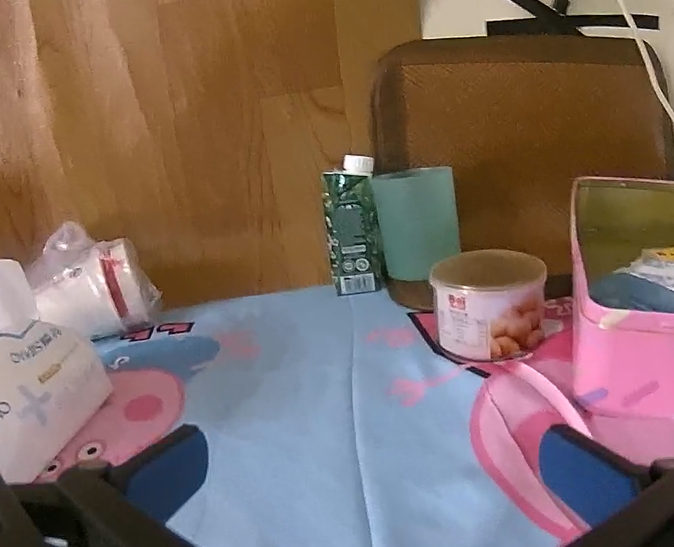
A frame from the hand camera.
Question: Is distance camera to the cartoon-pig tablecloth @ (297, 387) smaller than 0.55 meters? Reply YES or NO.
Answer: YES

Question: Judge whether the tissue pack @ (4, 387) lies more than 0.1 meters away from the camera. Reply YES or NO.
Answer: YES

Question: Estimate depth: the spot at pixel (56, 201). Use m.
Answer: 0.555

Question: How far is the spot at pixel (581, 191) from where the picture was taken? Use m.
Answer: 0.508

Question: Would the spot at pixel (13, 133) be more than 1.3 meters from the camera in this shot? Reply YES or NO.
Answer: NO

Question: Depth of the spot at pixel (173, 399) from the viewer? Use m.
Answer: 0.366

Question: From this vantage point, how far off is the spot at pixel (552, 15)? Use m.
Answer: 0.511

